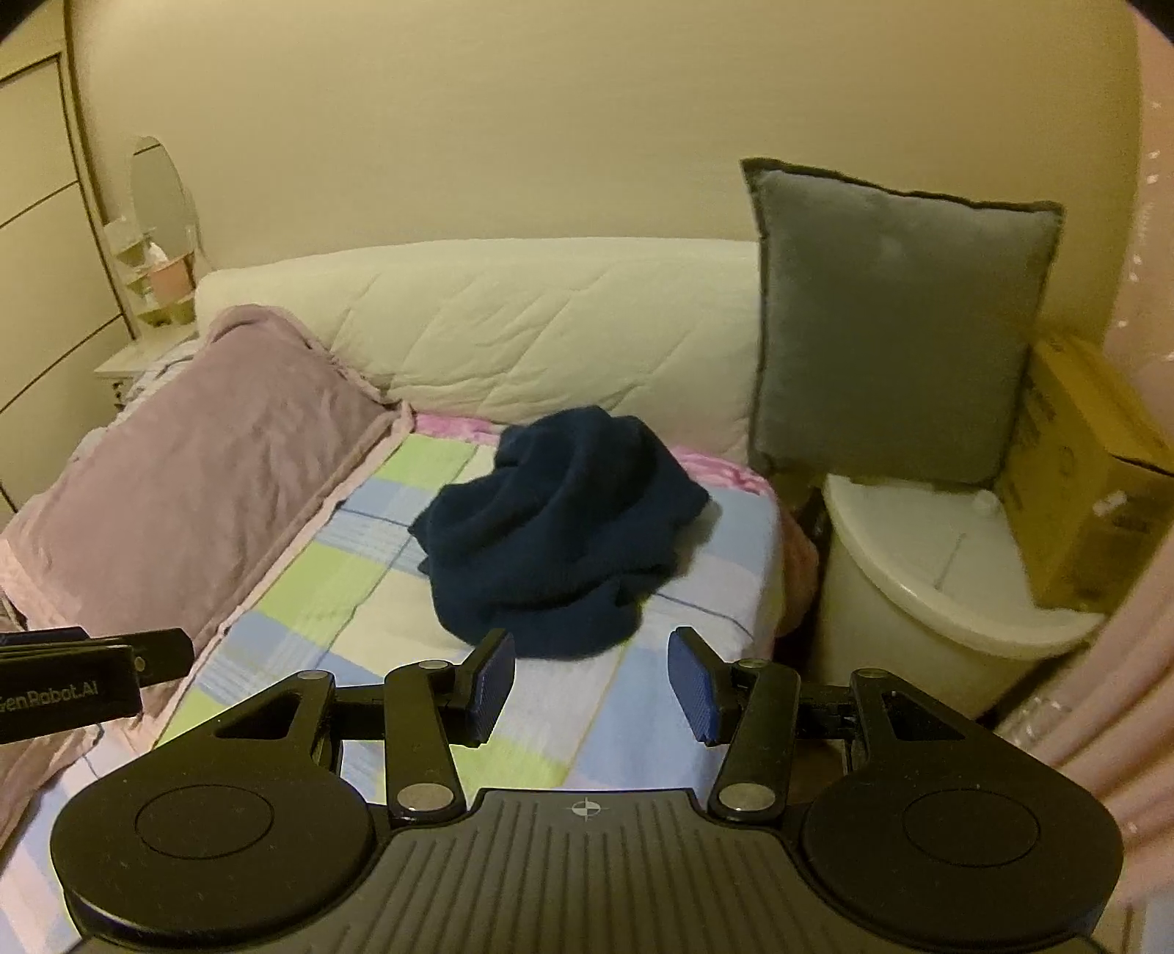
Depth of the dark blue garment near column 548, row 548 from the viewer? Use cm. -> 57.3 centimetres
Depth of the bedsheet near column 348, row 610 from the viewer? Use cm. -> 64.1 centimetres
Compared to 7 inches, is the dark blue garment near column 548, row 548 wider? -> Yes
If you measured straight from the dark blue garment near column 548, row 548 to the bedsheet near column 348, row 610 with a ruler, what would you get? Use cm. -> 28.3 centimetres
